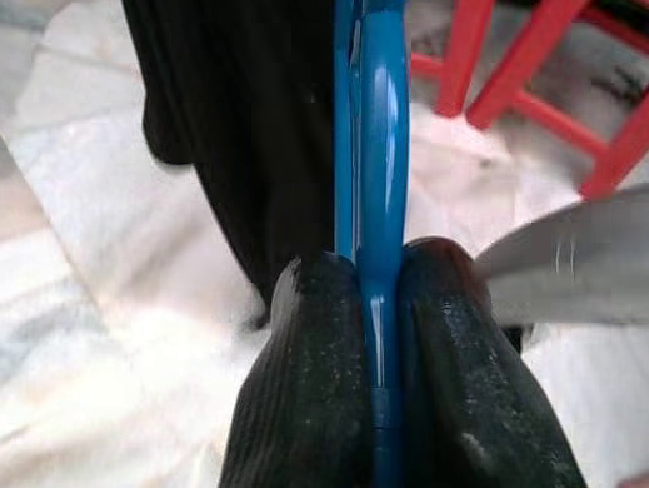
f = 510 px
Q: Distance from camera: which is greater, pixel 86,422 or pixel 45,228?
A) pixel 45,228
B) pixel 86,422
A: A) pixel 45,228
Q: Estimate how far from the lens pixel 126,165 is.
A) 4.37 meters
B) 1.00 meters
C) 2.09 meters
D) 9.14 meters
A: B) 1.00 meters
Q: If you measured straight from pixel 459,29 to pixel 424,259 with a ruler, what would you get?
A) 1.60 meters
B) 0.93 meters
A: B) 0.93 meters
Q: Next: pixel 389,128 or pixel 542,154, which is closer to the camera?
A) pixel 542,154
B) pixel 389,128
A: B) pixel 389,128
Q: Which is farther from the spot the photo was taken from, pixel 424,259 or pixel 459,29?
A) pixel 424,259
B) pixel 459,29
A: B) pixel 459,29
